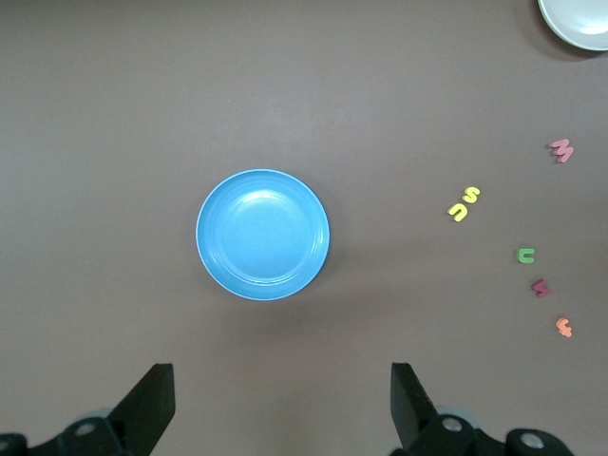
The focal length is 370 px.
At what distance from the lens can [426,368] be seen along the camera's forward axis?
1.976 ft

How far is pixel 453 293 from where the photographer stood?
1.923 ft

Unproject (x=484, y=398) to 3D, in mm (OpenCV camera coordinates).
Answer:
(296, 278, 611)

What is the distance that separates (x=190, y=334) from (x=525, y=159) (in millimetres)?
592

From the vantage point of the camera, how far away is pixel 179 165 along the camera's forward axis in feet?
1.814

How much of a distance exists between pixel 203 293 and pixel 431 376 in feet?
1.299

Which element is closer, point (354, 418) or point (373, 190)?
point (373, 190)

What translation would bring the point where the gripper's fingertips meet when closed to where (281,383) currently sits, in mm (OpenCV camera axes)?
(-31, 186, 439)

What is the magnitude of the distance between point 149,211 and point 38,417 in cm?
39.7

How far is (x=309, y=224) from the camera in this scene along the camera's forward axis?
0.558m

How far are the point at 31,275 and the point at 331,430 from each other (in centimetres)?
54.5

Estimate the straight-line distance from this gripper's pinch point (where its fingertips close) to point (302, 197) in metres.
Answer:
0.403

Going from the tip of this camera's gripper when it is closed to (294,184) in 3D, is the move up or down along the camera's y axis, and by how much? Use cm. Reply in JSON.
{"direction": "up", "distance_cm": 13.2}

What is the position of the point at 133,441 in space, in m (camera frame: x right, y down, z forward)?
(-0.055, 0.067, 0.116)

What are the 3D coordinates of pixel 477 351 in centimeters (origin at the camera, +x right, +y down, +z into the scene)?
(28.0, 19.7, 60.0)

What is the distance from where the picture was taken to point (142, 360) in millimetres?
594

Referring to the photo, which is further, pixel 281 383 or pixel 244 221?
pixel 281 383

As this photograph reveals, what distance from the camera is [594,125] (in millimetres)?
554

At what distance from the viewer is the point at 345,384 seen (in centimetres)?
60.5

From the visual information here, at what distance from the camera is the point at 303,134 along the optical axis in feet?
1.802

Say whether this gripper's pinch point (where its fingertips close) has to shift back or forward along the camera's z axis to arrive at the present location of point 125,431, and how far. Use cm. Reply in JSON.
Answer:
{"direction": "back", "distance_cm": 5.1}

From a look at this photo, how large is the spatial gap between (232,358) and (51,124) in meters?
0.450

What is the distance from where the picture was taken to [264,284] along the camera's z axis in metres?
0.566

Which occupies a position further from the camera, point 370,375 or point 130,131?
point 370,375

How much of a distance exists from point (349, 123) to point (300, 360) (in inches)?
15.04
